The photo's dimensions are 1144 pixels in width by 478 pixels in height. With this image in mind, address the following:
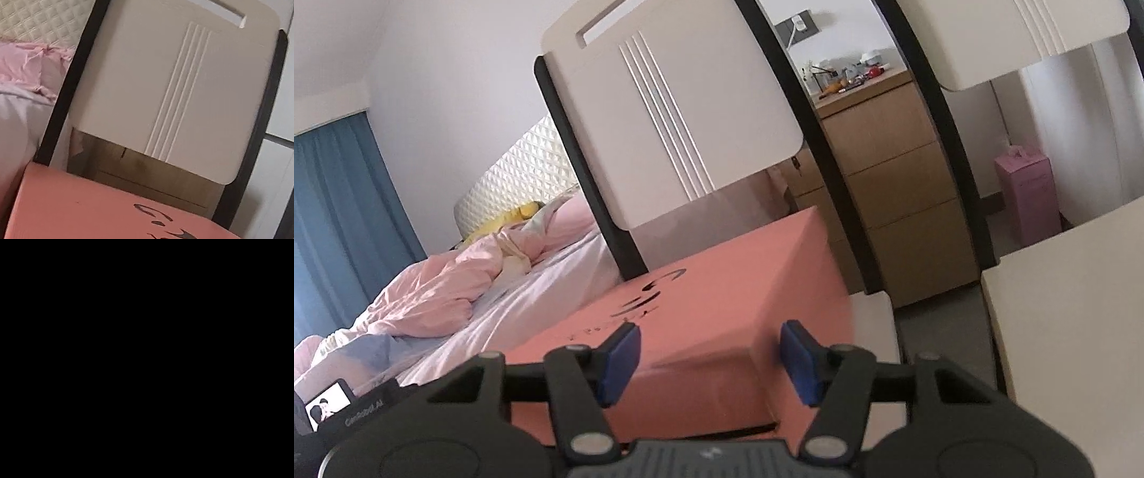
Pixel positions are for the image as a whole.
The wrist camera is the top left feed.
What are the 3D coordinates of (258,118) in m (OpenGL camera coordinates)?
(0.191, 0.008, -0.521)

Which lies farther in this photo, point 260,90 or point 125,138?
point 260,90

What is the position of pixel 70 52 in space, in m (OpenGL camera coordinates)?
(-0.279, 0.261, -1.162)

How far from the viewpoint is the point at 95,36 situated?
1.522ft

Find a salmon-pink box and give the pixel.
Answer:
(94, 233)

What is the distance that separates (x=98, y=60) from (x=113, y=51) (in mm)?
26

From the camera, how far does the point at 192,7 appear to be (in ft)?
1.649

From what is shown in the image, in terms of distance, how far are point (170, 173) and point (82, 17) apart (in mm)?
700

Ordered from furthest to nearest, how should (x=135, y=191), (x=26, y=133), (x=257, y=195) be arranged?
(x=257, y=195), (x=135, y=191), (x=26, y=133)

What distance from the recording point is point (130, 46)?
47.8 centimetres

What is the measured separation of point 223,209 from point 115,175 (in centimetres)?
47.1

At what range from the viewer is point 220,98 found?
1.670 ft

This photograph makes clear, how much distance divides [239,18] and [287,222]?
0.373 m

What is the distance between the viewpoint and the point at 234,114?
0.514 meters

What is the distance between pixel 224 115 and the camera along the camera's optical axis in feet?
1.675

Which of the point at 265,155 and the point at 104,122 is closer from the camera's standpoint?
the point at 104,122

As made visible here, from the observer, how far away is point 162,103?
1.602 ft

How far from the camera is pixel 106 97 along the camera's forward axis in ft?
1.541
